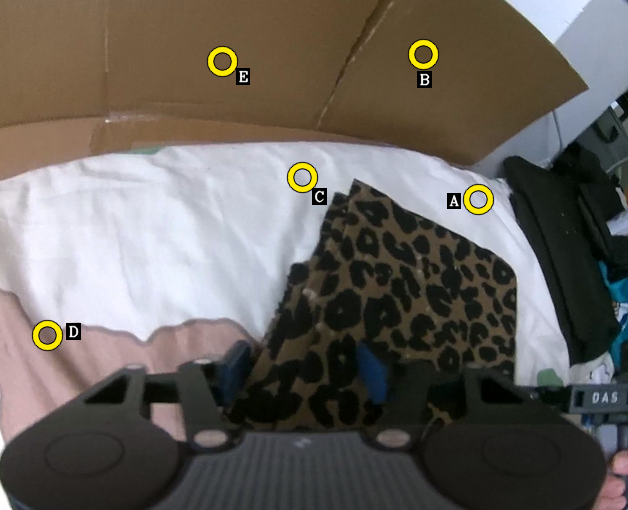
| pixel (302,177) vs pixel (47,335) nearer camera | pixel (47,335) |
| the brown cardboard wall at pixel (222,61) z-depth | 227 mm |
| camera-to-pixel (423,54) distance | 225 mm |
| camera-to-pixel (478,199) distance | 322 mm |
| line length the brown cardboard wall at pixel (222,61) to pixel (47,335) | 249 mm |
